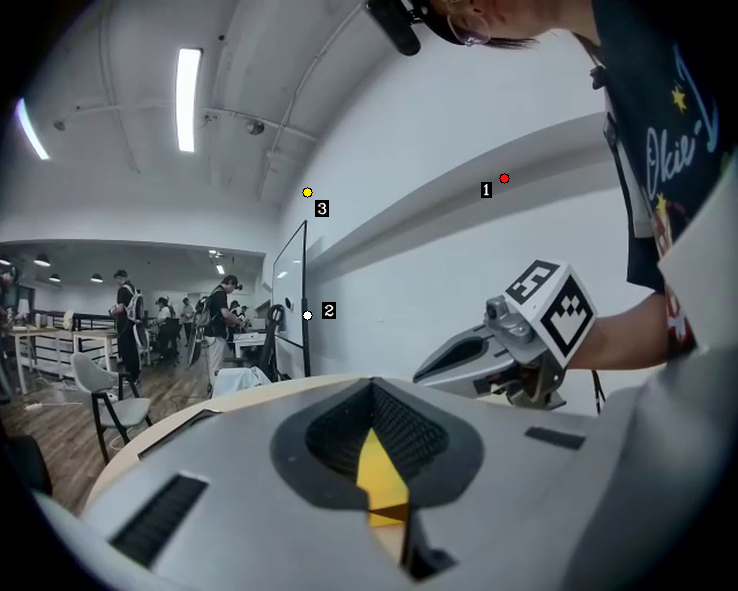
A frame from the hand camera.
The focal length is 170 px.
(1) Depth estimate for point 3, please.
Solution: around 5.4 feet
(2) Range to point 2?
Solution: around 3.5 feet
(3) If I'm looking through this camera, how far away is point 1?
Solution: around 1.5 feet
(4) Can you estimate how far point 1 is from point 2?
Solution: around 3.9 feet
